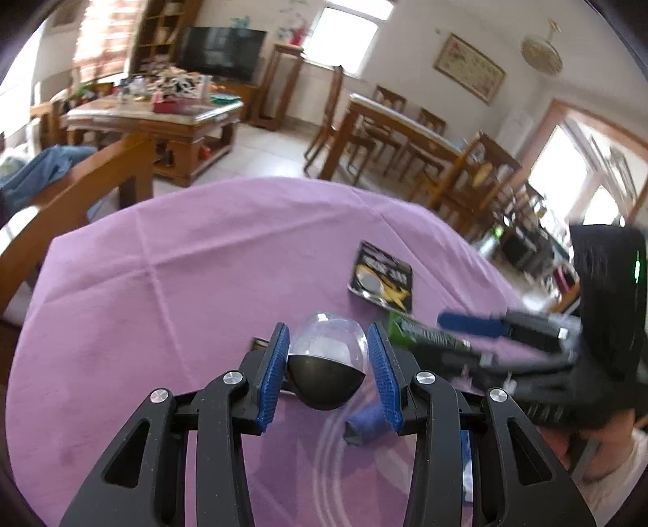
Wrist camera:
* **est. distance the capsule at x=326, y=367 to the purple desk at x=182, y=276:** 11 centimeters.
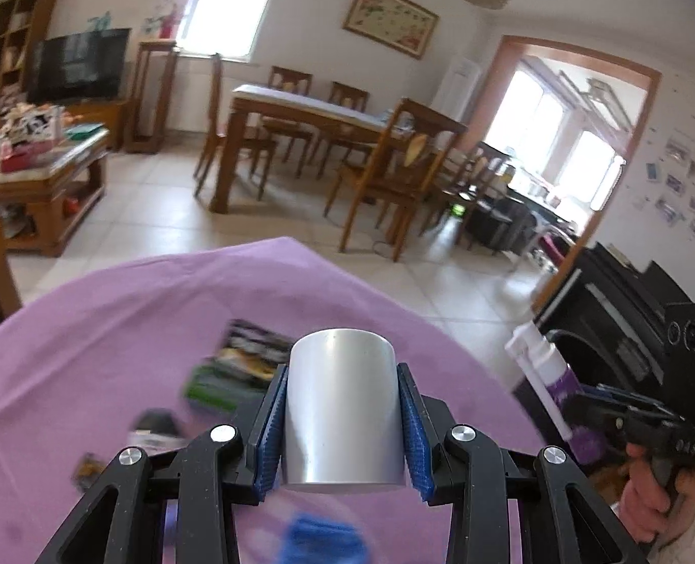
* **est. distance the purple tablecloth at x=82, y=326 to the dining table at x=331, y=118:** 175 centimeters.
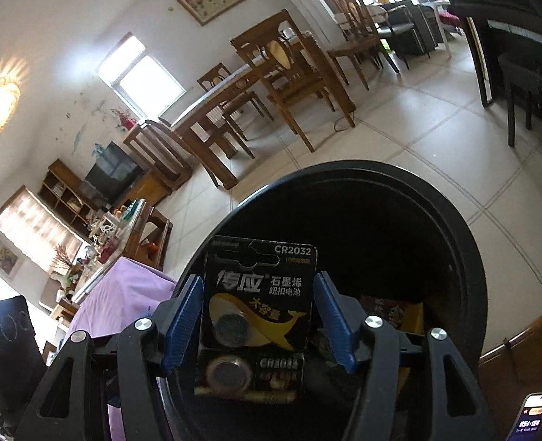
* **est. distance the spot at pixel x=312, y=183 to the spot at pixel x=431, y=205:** 12 centimeters.
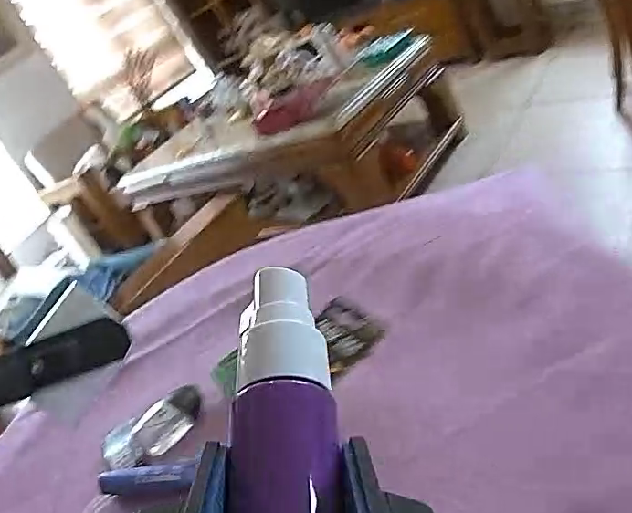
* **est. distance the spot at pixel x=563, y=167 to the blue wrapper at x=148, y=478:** 178 centimeters.
